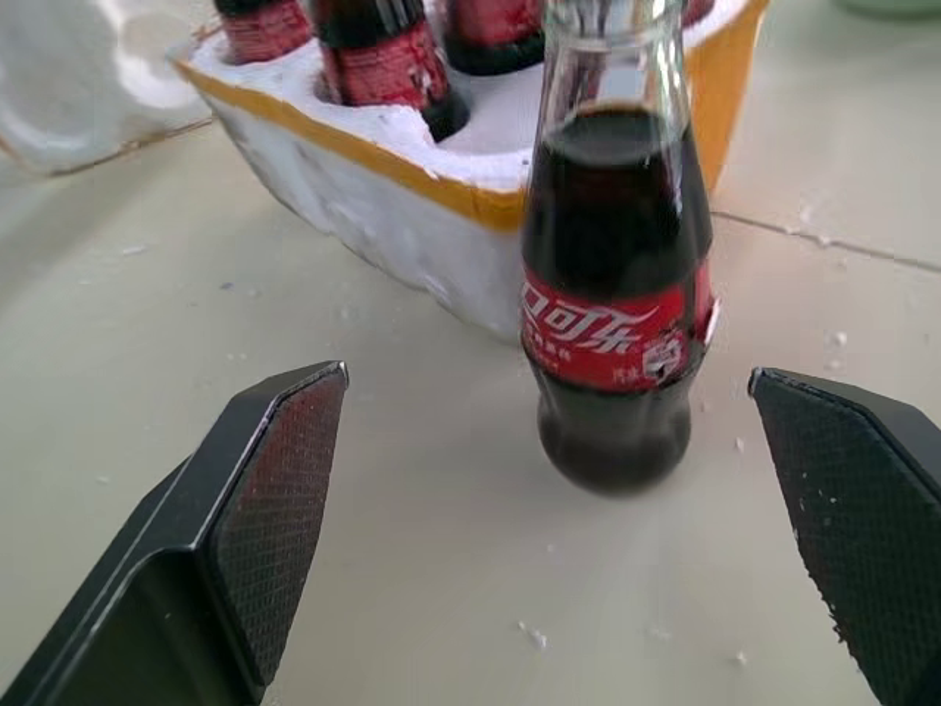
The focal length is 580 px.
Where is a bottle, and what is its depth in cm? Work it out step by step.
Position in the image: (618, 316)
Opposite edges: (522, 247), (710, 247)
Apparent size = 710 - 522 = 188 px
Real size ~ 4.9 cm
Distance from the camera = focal length * real size / apparent size = 580 * 4.9 / 188 = 15.1 cm
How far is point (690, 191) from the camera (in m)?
0.138
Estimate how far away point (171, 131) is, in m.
0.477
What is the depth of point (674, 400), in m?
0.184
